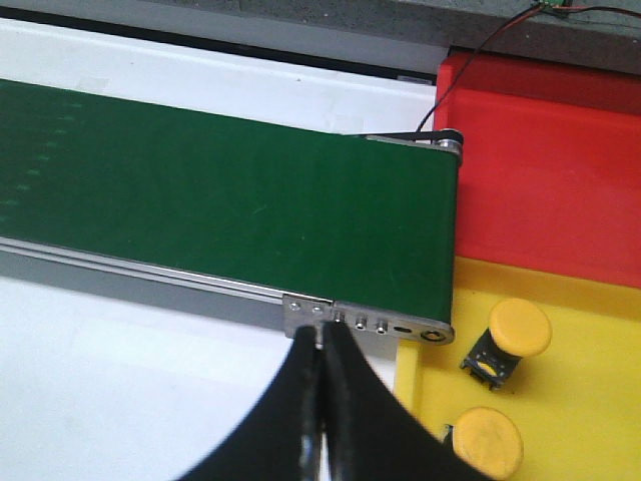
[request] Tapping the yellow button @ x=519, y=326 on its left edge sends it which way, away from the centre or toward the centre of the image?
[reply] away from the centre
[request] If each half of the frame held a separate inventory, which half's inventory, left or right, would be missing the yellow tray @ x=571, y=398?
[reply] left
